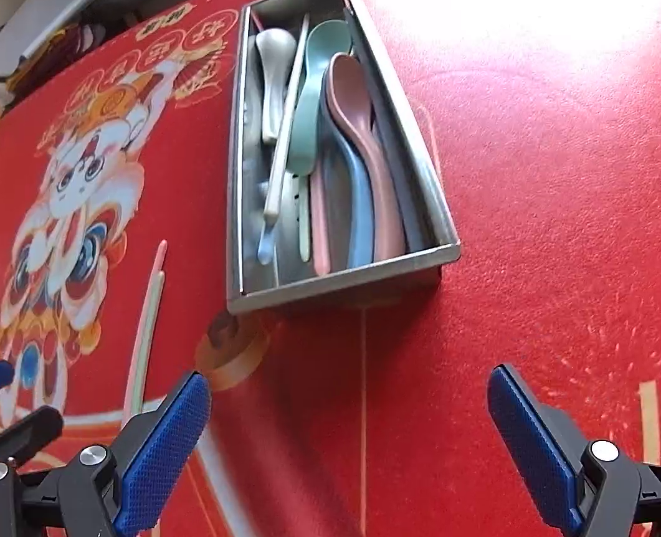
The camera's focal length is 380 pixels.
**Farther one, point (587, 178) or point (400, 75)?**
Point (400, 75).

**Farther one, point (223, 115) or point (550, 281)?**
Point (223, 115).

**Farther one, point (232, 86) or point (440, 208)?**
Point (232, 86).

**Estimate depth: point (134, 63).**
Roughly 39.1 centimeters.

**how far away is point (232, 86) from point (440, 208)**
Roughly 23.2 centimeters.

